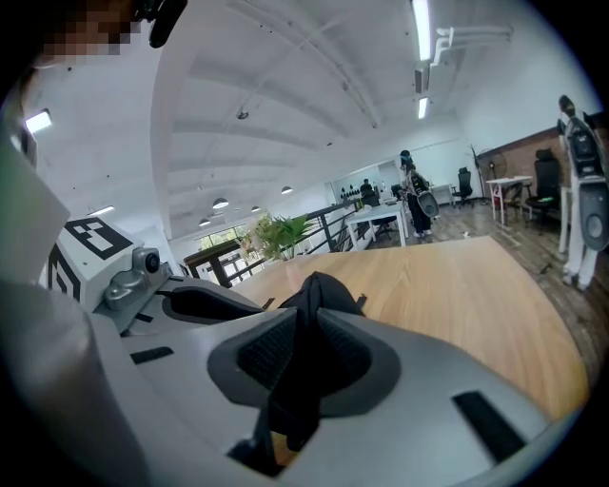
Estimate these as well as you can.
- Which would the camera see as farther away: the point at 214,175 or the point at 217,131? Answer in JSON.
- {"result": "point at 214,175"}
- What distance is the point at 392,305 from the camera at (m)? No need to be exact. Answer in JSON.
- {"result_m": 0.3}
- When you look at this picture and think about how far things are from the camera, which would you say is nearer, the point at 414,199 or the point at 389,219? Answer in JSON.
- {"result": "point at 414,199"}
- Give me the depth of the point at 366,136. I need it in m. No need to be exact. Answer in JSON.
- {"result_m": 4.3}
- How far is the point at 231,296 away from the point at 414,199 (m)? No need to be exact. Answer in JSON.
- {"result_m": 3.0}
